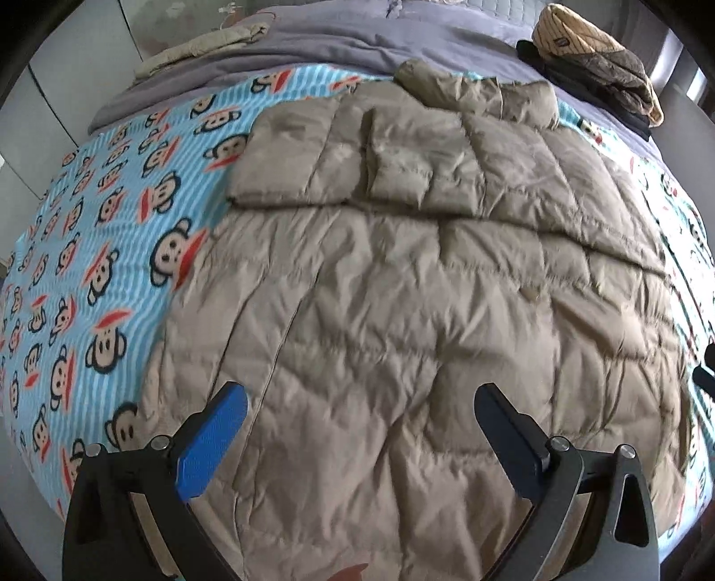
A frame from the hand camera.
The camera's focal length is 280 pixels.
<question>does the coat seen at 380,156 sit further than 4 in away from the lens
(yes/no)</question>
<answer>yes</answer>
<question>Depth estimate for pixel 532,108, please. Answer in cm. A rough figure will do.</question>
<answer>It's roughly 24 cm from the lens.</answer>
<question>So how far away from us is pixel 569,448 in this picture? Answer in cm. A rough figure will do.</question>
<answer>Around 6 cm.</answer>
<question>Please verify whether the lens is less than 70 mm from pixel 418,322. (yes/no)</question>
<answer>no</answer>
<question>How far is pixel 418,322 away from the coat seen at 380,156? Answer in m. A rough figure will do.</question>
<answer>Roughly 0.15 m in a straight line.</answer>
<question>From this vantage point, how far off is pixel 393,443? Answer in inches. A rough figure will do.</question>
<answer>Roughly 6 in from the viewpoint.</answer>
